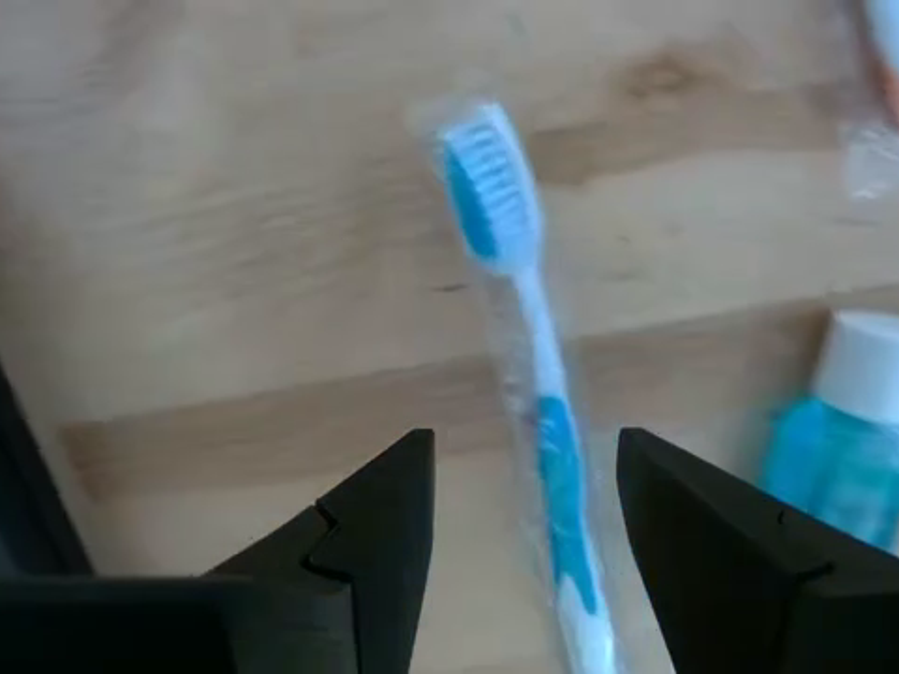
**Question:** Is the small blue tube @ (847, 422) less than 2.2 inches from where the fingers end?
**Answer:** No.

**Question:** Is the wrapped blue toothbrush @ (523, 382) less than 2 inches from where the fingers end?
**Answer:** Yes.

